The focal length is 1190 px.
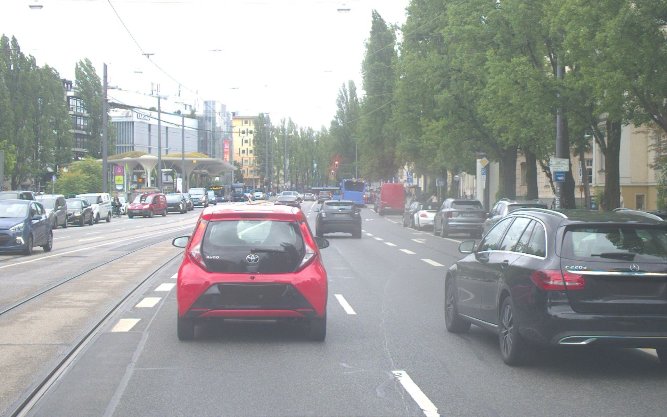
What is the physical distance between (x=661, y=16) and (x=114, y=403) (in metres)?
23.9

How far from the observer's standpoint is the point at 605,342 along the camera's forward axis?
9.74 m

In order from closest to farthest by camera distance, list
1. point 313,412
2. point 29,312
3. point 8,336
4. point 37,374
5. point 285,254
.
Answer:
point 313,412 < point 37,374 < point 285,254 < point 8,336 < point 29,312

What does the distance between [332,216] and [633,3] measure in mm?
15731

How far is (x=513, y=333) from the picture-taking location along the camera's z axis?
11.4 m

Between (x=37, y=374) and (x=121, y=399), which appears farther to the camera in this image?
(x=37, y=374)

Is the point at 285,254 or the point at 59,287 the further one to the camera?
the point at 59,287

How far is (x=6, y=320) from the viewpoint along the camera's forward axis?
48.4 ft

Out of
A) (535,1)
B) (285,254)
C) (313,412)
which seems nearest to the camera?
(313,412)

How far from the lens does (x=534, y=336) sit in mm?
10104

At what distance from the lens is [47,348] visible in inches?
476

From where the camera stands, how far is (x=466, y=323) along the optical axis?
525 inches

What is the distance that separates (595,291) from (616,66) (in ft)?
92.0

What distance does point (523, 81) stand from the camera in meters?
47.0

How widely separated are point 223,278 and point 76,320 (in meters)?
3.56

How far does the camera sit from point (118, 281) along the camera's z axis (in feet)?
70.8

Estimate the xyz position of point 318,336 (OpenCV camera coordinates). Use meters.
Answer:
(-0.13, 1.38, 12.46)

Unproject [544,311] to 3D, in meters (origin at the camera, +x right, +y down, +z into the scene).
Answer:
(1.80, 0.90, 10.02)

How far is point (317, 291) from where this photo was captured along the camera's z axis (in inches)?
474

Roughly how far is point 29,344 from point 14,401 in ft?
11.8

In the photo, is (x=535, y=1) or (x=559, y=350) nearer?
(x=559, y=350)

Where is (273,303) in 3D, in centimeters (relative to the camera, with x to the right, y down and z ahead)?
(-58, 99, 1202)

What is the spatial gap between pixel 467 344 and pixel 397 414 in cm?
444
